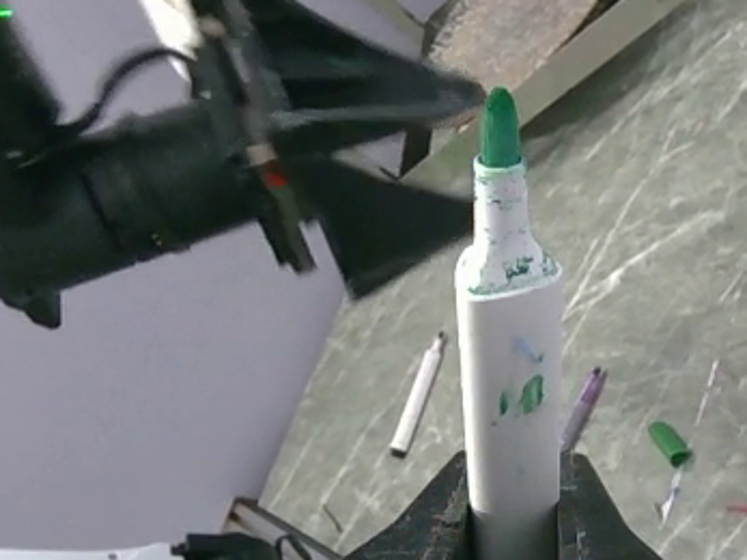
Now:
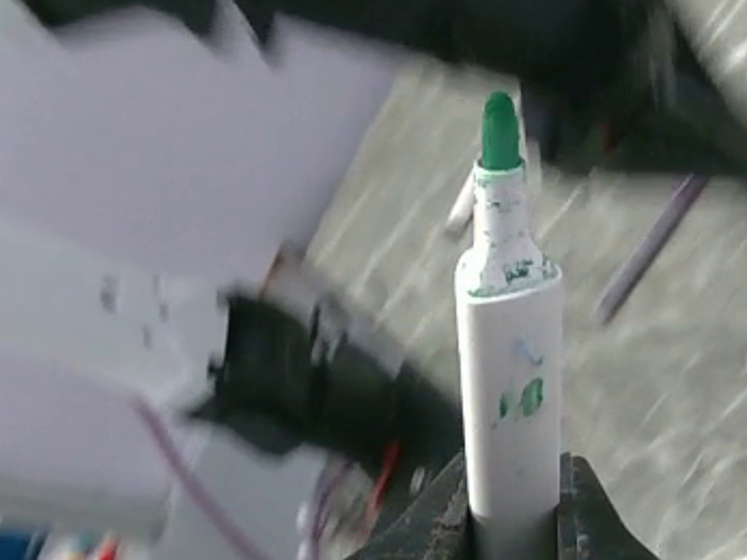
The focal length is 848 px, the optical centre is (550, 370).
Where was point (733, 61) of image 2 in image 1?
[607, 289]
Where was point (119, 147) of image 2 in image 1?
[81, 428]
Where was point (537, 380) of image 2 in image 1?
moved
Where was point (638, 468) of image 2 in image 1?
out of view
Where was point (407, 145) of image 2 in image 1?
[345, 392]
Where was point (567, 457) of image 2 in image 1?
on the gripper
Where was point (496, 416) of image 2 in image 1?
moved
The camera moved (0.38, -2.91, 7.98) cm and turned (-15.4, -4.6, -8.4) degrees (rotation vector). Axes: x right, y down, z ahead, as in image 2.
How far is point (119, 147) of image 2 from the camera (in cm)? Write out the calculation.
Same point in image 1: (81, 428)
Lens distortion: small
With the camera's turn undone = (81, 428) rotated by (15.4, 4.6, 8.4) degrees = (168, 136)
Disparity in x = 168 - 119 = 49 px
Pixels from centre = 168 - 550 = -382 px
Depth = (focal length · move right - pixels from centre · move ahead) / disparity = (848 · 0.38 - (-382) · 7.98) / 49 = (322.24 - (-3048.36)) / 49 = 3370.6 / 49 = 68.8 cm
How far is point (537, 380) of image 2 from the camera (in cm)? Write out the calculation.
Same point in image 1: it moved, so can't triangulate
Depth ≈ 10.6 cm
